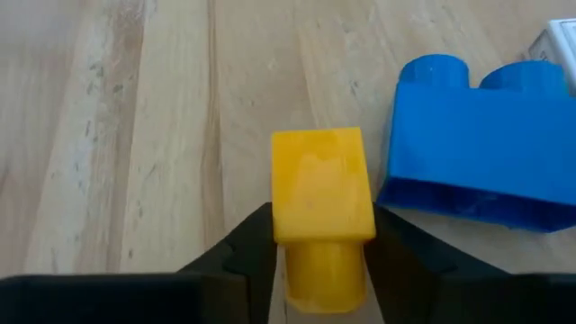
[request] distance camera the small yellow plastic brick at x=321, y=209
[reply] ~9.0 cm
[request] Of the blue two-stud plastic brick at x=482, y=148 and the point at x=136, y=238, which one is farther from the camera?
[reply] the point at x=136, y=238
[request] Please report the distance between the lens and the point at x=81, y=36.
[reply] ~18.9 cm
